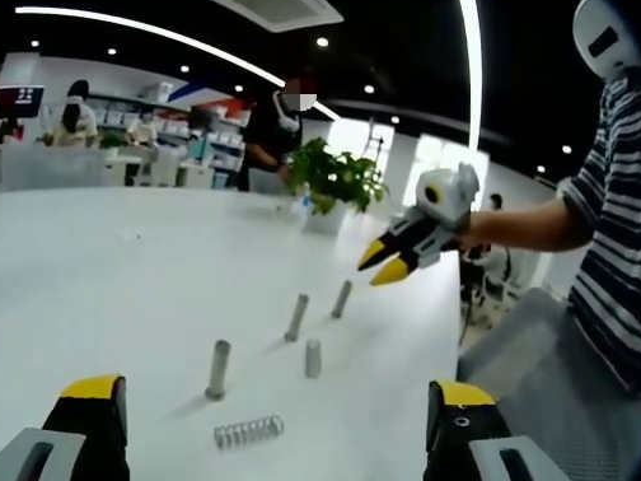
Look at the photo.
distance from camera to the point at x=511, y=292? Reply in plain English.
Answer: The distance between the lens and the point at x=511, y=292 is 3.13 m.
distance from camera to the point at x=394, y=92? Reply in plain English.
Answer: The distance between the lens and the point at x=394, y=92 is 3.95 m.
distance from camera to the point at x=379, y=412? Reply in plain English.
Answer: The distance between the lens and the point at x=379, y=412 is 0.22 m.
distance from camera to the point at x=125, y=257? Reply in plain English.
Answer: The distance between the lens and the point at x=125, y=257 is 0.36 m.
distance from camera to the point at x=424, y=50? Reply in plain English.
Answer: The distance between the lens and the point at x=424, y=50 is 2.55 m.
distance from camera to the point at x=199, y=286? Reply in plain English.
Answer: The distance between the lens and the point at x=199, y=286 is 0.35 m.
